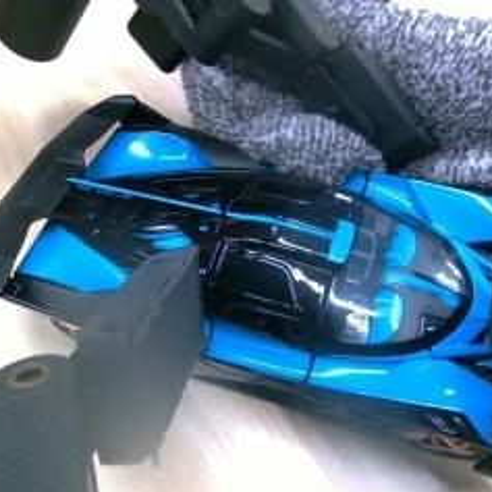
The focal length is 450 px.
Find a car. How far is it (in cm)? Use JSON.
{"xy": [347, 266], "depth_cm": 10.2}
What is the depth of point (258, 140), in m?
0.125
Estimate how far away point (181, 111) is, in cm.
18.3
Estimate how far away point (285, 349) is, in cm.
10.0
